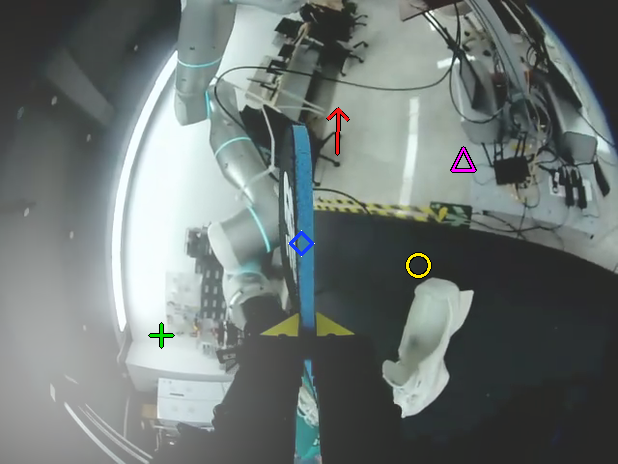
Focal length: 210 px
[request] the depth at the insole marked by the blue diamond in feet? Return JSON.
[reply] {"value_ft": 0.3}
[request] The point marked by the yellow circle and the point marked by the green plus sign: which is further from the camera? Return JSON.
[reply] {"value": "point marked by the green plus sign"}
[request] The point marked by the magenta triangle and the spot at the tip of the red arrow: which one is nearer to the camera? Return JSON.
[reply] {"value": "point marked by the magenta triangle"}
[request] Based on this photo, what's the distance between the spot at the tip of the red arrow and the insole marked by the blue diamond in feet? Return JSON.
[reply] {"value_ft": 8.9}
